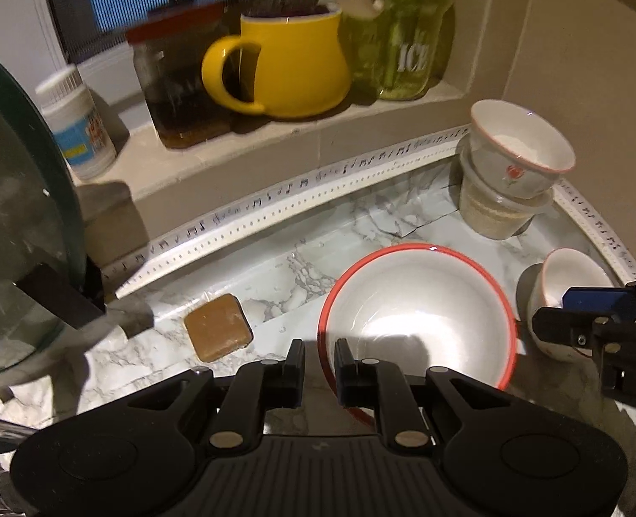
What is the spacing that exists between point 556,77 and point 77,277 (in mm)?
474

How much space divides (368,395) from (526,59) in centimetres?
38.2

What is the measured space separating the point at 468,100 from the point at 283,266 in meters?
0.27

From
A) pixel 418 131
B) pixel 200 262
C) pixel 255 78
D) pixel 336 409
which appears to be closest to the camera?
pixel 255 78

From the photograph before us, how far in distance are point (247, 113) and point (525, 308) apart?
0.31m

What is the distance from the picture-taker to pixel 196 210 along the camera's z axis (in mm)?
235

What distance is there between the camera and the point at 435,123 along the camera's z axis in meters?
0.29

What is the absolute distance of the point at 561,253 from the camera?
0.24 meters

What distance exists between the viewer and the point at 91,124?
0.18 metres

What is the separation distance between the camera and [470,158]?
28.2 centimetres

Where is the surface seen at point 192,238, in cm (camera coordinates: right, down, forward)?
(-10.4, -1.7, 24.8)

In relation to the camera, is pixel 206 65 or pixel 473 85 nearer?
pixel 206 65

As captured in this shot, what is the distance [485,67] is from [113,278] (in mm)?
411

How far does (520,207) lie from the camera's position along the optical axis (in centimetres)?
25.9

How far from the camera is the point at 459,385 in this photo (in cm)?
8.4

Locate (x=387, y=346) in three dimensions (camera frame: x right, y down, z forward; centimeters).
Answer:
(4.0, 5.0, 17.4)

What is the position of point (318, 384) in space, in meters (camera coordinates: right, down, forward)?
(0.000, 0.100, 0.239)

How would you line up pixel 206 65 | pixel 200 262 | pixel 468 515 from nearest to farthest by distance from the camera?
pixel 468 515 → pixel 206 65 → pixel 200 262

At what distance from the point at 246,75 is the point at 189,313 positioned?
0.658 feet

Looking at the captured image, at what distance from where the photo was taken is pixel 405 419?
6.5 cm

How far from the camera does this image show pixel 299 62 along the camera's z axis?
18.8cm

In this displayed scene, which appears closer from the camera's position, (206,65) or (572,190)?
(206,65)

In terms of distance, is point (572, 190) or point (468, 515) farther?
point (572, 190)
